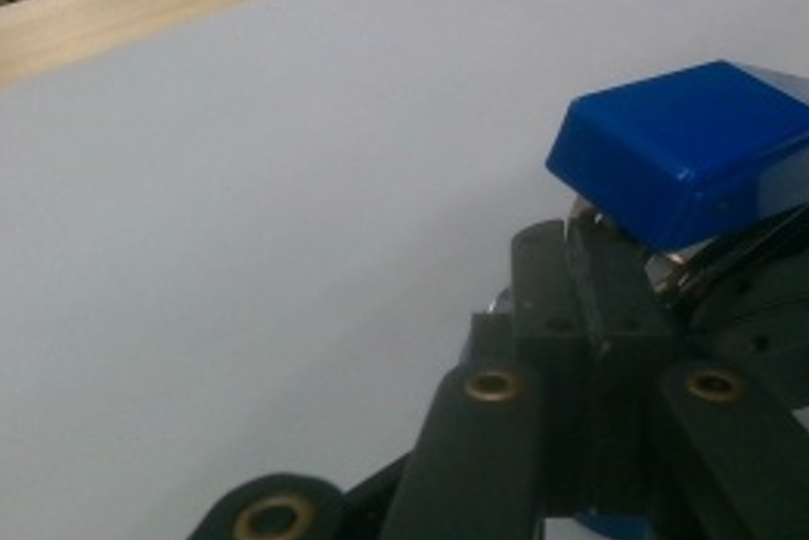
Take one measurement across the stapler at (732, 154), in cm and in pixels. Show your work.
Physical size ≈ 2.3 cm
Edge pixels: (699, 65), (757, 218)
Size in pixels = √((757 − 699)² + (218 − 65)²) = 164 px
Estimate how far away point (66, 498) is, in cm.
12.7
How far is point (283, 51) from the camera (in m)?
0.23
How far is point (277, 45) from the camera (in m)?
0.23
